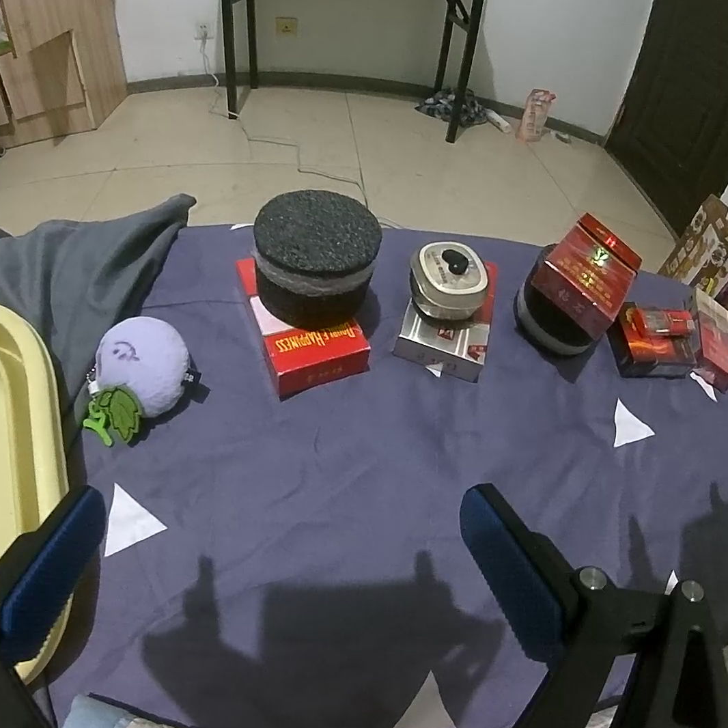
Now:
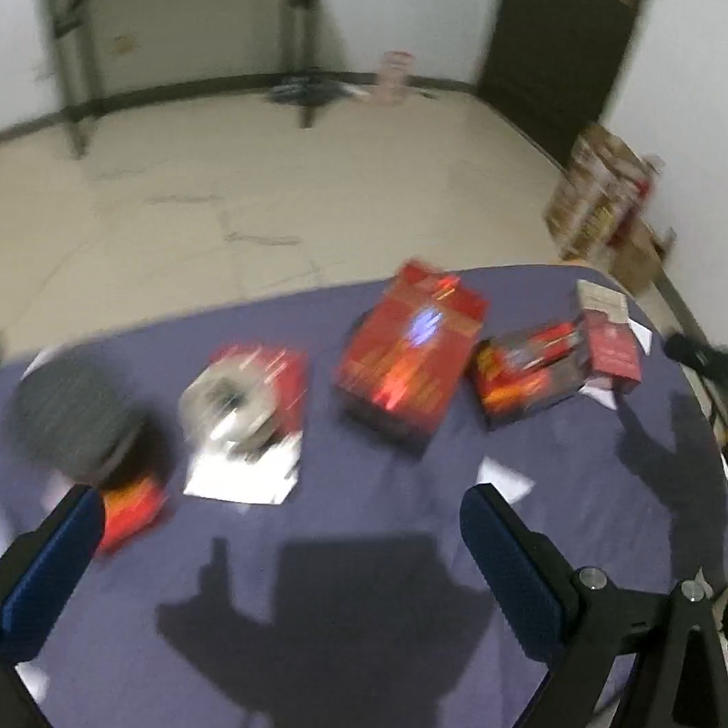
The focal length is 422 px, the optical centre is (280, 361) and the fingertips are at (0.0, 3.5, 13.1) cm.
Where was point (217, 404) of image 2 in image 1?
[444, 266]
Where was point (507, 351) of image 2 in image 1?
[645, 313]
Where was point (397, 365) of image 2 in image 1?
[584, 273]
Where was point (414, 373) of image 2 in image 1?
[595, 284]
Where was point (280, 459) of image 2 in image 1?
[471, 341]
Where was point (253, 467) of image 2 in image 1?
[448, 340]
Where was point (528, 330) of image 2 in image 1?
[658, 308]
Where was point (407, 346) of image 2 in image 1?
[592, 262]
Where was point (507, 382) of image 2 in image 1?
[644, 338]
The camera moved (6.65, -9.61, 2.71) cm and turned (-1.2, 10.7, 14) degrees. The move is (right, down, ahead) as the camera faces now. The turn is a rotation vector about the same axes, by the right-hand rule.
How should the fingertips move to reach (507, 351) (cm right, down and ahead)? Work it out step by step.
Match in image 1: (645, 313)
Lens distortion: too large to triangulate
Depth by eye ≈ 24.9 cm
Right of the camera ≈ 15.0 cm
Down from the camera ≈ -0.6 cm
Offset = (right, down, depth) − fingertips = (15.0, -0.6, 24.9) − (0.0, 3.5, 13.1) = (15.0, -4.1, 11.8) cm
Between the fingers? no
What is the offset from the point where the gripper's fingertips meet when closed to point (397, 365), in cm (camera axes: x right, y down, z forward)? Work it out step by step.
Match in image 1: (584, 273)
Lens distortion: too large to triangulate
Depth by eye ≈ 18.9 cm
Right of the camera ≈ 5.4 cm
Down from the camera ≈ 0.2 cm
Offset = (right, down, depth) − fingertips = (5.4, 0.2, 18.9) − (0.0, 3.5, 13.1) = (5.4, -3.3, 5.8) cm
Between the fingers? no
